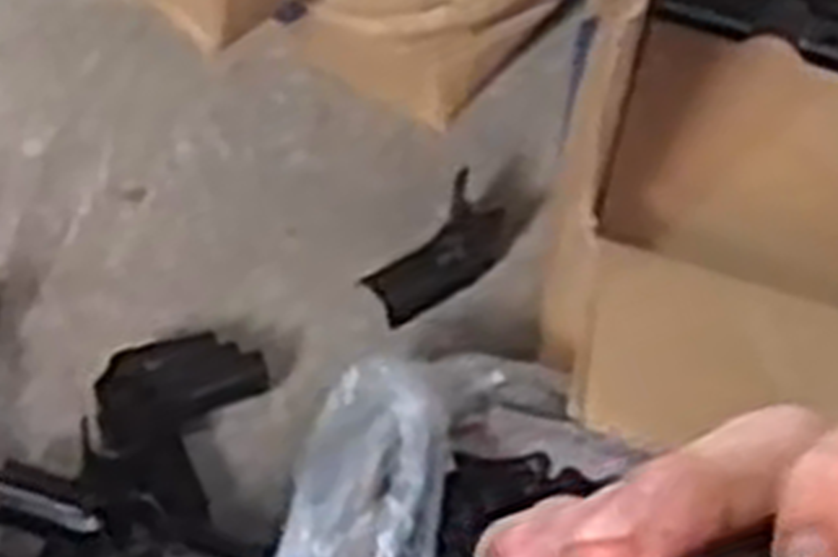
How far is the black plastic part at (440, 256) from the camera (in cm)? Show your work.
Opposite edges: (500, 202), (389, 327)
True span ≈ 8.4 cm
Span in pixels = √((500 - 389)² + (327 - 202)²) = 167 px
Focal length ≈ 1820 px
Distance from the camera = focal length · true span / span in pixels = 1820 · 8.4 / 167 = 91.5 cm
